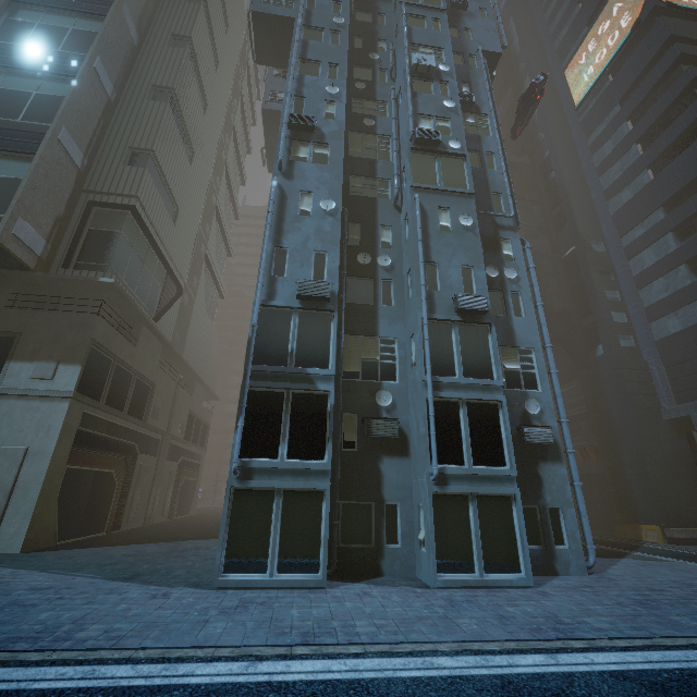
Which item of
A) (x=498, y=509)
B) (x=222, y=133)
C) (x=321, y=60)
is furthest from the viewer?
(x=222, y=133)

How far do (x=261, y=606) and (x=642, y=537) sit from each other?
2582 cm

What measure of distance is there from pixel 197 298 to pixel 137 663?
29.9 meters

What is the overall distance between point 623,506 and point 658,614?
20.4m

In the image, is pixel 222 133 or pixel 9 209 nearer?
pixel 9 209

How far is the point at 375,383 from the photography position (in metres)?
13.5

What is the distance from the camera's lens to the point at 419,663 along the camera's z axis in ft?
18.2

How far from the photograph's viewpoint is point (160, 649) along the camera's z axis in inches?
226

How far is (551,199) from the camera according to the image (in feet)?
112

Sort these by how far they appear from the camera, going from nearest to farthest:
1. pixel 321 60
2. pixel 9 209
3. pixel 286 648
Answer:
pixel 286 648, pixel 9 209, pixel 321 60

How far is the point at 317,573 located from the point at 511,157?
1664 inches

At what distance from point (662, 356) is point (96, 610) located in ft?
110

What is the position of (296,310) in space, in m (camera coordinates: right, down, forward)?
(-1.86, -1.35, 12.53)

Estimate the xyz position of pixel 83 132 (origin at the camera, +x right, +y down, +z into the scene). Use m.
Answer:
(-14.92, -12.16, 19.61)

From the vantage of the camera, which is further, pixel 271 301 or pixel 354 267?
pixel 354 267

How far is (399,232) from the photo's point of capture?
16.4 m

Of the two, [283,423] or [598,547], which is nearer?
[283,423]

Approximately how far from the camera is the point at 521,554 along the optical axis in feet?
34.4

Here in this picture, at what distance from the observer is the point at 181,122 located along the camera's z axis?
1027 inches

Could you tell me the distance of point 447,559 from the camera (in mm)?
10258

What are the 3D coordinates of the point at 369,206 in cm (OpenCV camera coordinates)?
(102, -685, 1680)

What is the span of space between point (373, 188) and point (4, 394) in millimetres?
19189

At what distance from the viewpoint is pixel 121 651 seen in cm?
564
